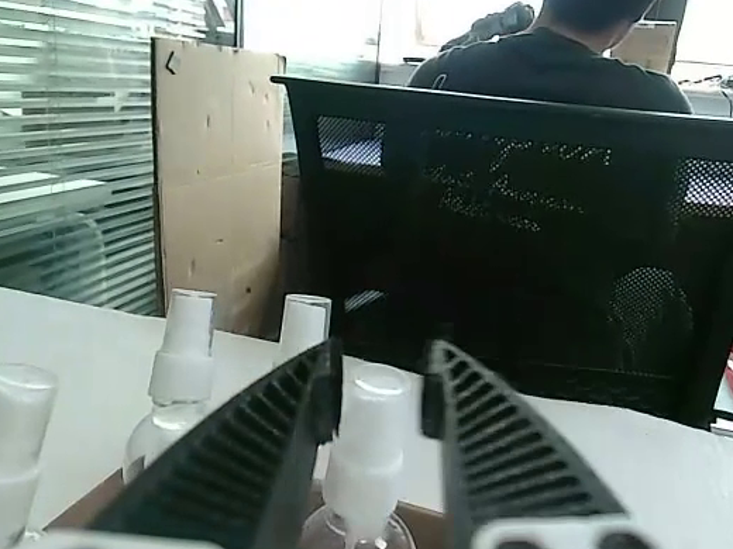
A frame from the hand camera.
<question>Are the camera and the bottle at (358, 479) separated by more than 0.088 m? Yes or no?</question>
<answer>yes</answer>
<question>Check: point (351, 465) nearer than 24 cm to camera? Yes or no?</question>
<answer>yes</answer>
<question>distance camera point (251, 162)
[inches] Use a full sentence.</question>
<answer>From where the picture was taken, point (251, 162) is about 52.5 in away.</answer>
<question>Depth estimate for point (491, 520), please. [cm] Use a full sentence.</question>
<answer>Measured from the camera, point (491, 520) is 8.2 cm away.</answer>
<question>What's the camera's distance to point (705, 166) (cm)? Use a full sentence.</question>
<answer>From the viewpoint of this photo, point (705, 166) is 53.7 cm away.</answer>
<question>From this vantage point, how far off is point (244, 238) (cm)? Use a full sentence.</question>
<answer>Point (244, 238) is at a depth of 136.1 cm.</answer>
